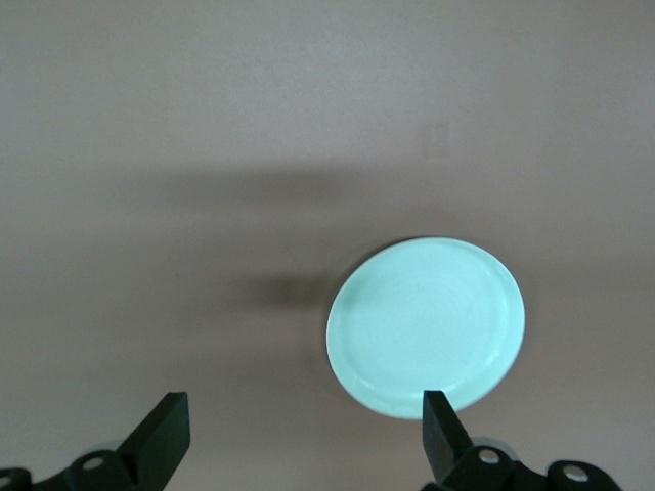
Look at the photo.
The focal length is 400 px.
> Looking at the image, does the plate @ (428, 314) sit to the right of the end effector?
yes
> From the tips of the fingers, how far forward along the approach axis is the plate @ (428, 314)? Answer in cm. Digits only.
20.9
